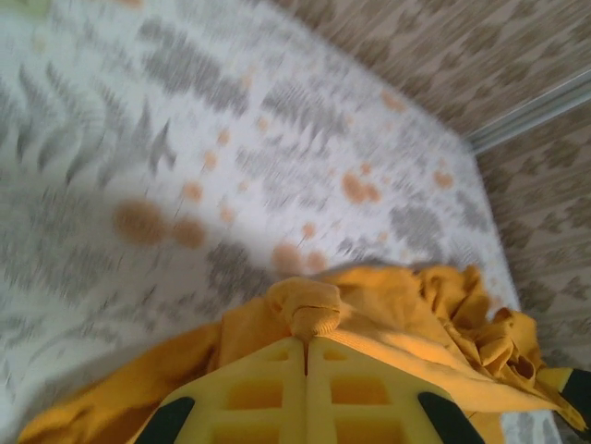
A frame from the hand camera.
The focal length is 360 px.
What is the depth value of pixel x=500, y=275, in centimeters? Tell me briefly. The range from the camera to pixel x=500, y=275 is 72.4 cm.
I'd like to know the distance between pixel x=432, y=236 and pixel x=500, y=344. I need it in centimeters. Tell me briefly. The distance from pixel x=432, y=236 to pixel x=500, y=344 is 21.8 cm.
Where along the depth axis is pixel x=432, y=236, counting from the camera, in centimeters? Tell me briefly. Along the camera's viewing axis, pixel x=432, y=236 is 59.0 cm out.
